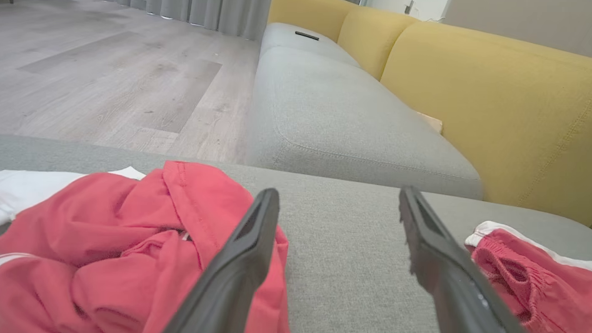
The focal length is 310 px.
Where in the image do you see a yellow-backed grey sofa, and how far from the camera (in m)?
(342,118), 0.718 m

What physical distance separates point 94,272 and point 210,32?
3.433m

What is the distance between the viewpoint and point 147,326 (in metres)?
0.143

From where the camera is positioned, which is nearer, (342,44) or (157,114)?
(157,114)

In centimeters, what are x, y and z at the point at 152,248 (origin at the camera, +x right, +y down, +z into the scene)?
(-8.2, 4.8, 18.8)

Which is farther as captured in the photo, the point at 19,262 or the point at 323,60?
the point at 323,60

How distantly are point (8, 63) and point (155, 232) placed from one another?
1721 millimetres

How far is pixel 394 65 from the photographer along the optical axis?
1.463m

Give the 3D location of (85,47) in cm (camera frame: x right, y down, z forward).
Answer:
(-116.5, -66.2, 182.9)

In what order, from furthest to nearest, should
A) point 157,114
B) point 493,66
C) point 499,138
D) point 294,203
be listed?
point 157,114, point 493,66, point 499,138, point 294,203

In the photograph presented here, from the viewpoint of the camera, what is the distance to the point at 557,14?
946mm

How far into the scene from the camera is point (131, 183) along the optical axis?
0.828 feet

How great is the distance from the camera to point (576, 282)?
0.259 meters

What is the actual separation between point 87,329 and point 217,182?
0.434ft

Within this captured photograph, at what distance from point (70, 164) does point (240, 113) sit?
122.3 cm

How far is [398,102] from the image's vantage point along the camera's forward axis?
1.081 m

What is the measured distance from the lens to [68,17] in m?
2.313

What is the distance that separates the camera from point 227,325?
64mm
